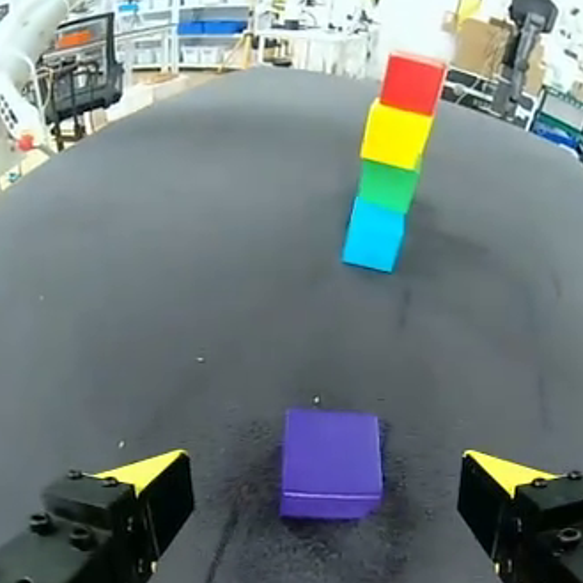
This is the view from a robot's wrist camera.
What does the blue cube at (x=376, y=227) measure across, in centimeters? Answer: about 3.1 cm
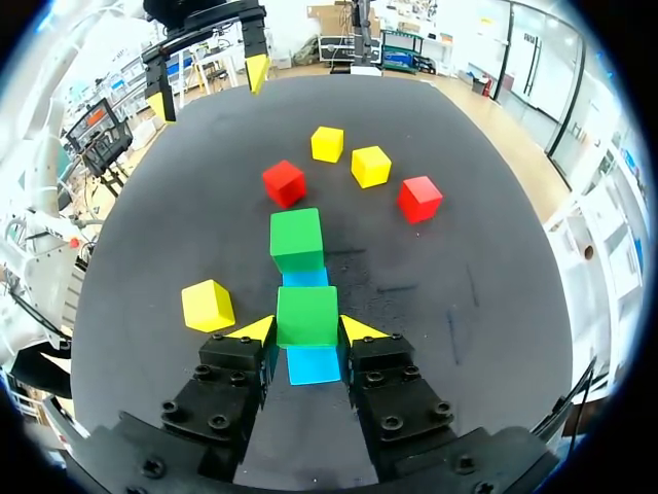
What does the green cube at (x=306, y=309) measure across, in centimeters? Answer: about 2.8 cm
